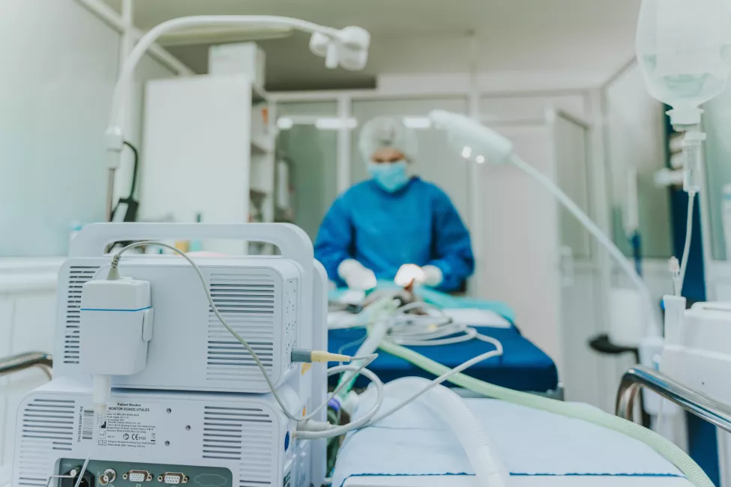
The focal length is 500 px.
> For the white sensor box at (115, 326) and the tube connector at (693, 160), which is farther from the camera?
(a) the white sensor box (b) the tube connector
(b)
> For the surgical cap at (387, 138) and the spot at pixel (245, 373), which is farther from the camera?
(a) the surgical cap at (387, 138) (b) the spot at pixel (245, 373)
(a)
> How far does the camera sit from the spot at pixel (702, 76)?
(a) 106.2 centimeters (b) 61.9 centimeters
(b)
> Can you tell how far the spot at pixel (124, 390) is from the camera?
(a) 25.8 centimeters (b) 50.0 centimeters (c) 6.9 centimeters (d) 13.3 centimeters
(b)
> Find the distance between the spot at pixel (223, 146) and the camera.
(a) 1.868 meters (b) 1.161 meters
(a)
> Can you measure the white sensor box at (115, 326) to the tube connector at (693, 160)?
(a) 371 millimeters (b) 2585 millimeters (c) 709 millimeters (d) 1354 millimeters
(c)
